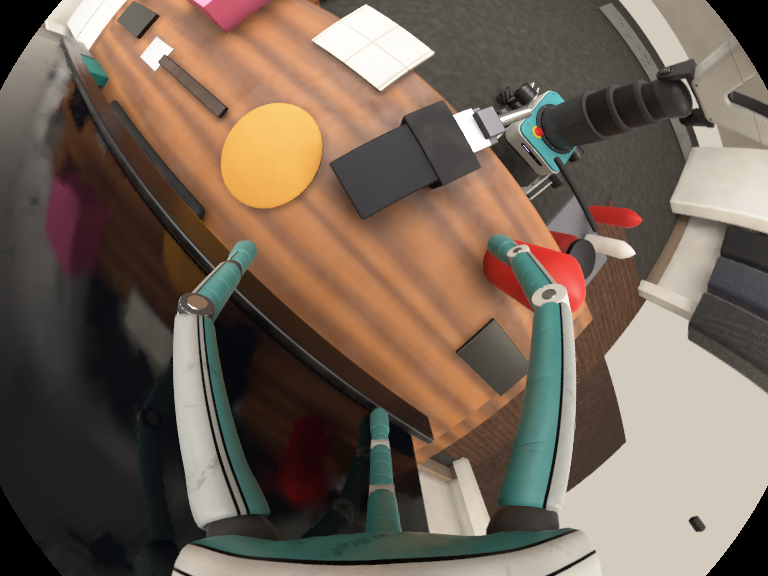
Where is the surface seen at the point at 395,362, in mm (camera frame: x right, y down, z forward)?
(17, 108, 366)

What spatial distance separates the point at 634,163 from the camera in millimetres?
1067

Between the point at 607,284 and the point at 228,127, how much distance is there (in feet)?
6.60

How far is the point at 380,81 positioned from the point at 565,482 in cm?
36.3

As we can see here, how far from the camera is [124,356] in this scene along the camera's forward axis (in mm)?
74

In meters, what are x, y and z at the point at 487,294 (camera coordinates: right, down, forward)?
(0.144, 0.009, 0.343)

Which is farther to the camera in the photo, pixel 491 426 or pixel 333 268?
pixel 491 426

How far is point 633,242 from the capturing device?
1236 mm

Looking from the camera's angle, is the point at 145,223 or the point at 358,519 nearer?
the point at 358,519

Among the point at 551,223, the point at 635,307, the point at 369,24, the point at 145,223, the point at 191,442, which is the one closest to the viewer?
the point at 191,442

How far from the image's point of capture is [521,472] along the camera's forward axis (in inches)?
1.50

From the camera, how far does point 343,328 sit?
0.35 metres

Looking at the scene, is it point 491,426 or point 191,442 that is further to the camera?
point 491,426

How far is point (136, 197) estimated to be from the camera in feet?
0.45

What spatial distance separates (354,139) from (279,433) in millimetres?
303

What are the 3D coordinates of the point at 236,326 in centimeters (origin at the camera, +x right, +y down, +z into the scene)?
(-10.3, 2.7, 16.1)

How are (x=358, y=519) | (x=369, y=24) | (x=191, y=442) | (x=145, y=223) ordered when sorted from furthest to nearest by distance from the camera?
1. (x=369, y=24)
2. (x=145, y=223)
3. (x=358, y=519)
4. (x=191, y=442)

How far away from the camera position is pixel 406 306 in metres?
0.34

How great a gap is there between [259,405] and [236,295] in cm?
9.2

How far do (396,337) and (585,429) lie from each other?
2779 millimetres

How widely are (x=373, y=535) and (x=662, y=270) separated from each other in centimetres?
251.8

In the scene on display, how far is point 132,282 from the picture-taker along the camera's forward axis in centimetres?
10.1

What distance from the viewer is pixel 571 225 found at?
753 millimetres
